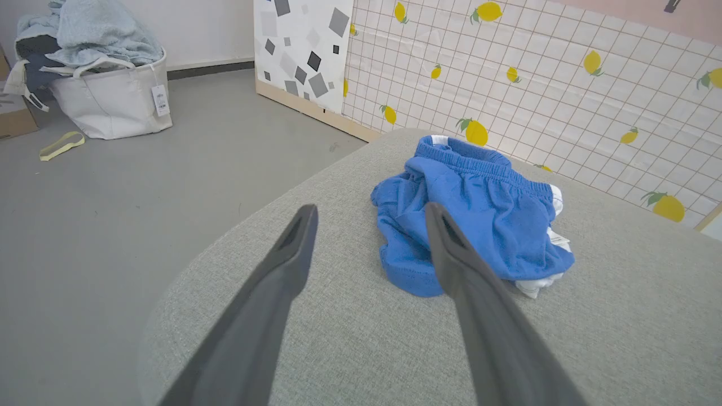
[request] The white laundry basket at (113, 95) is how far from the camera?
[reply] about 92.1 centimeters
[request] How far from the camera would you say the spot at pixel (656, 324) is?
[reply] about 21.9 centimeters
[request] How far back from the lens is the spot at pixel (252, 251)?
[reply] about 25.1 centimeters
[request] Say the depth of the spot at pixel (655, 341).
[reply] about 20.6 centimeters
